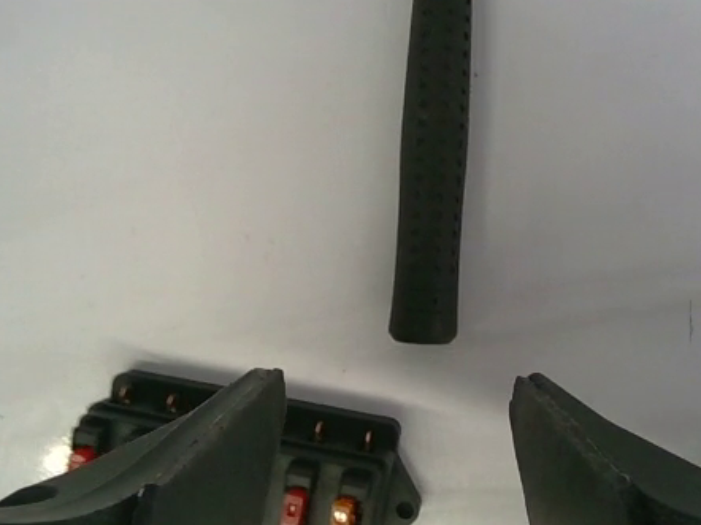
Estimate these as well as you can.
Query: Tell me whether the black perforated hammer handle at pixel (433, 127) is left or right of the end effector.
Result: right
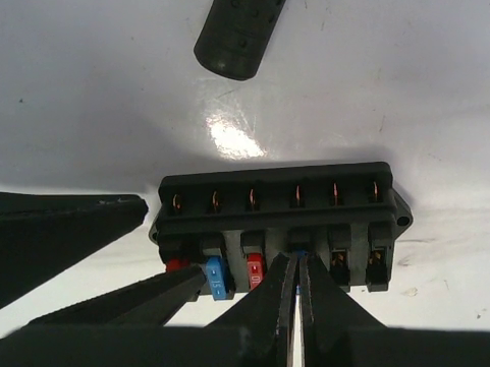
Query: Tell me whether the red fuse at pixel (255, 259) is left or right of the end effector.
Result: left
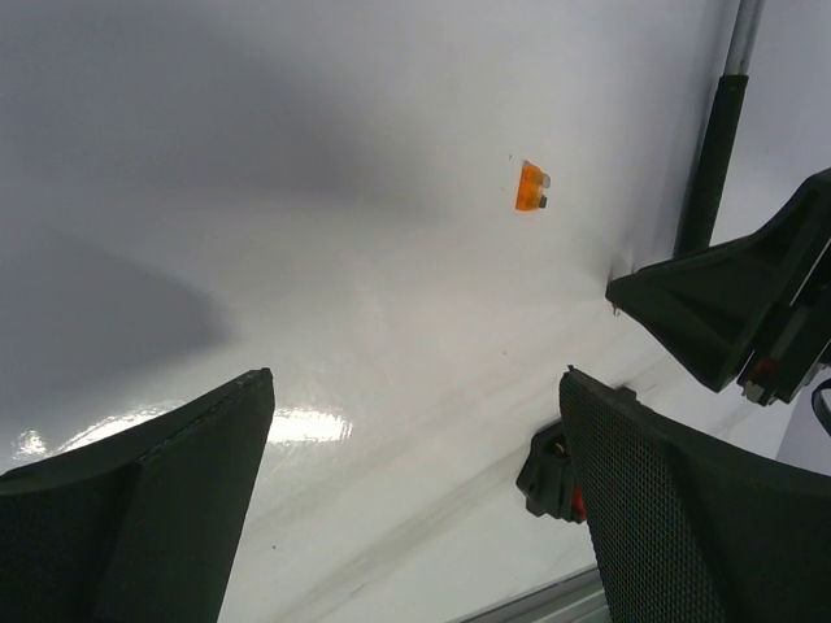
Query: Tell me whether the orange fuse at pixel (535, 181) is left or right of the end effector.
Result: right
